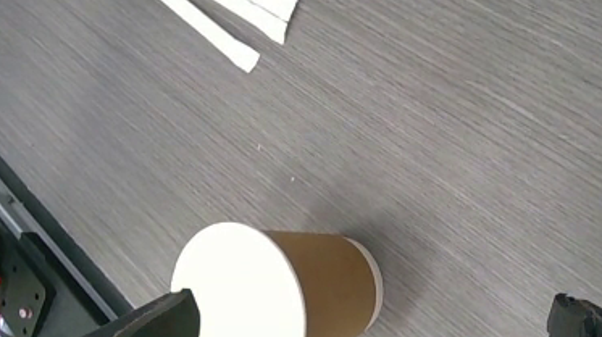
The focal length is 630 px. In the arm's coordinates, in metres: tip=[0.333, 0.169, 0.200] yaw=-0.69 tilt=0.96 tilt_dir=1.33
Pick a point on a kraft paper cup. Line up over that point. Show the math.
Kraft paper cup: pixel (283, 299)
Going straight down, the gripper lands at: (576, 259)
Gap right in the picture ~ -0.109 m
Gap up in the picture ~ -0.017 m
Picture right, in the arm's axes = (cos(yaw), sin(yaw)) = (cos(-0.69), sin(-0.69)) = (0.771, -0.637)
Picture up, in the arm's axes = (-sin(yaw), cos(yaw)) = (0.637, 0.771)
Move = gap right * picture right + gap up * picture up = -0.109 * (0.771, -0.637) + (-0.017) * (0.637, 0.771) = (-0.095, 0.056) m
Goal = tip + move = (0.333, 0.169) + (-0.095, 0.056) = (0.238, 0.225) m
Distance to move = sqrt((-0.095)**2 + 0.056**2) = 0.110 m
Lined up before the move (within 0.02 m)? 0.110 >= 0.02, so no
